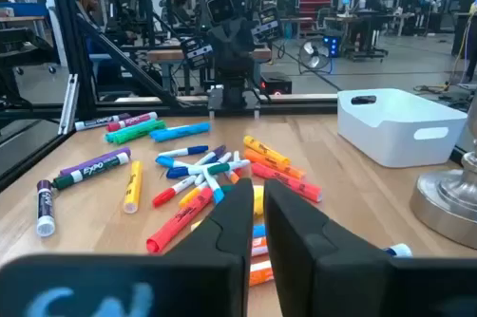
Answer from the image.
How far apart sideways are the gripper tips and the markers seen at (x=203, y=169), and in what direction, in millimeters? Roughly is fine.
49 to the left
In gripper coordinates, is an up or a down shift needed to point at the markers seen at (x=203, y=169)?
down
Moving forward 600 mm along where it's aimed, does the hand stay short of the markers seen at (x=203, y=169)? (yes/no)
No
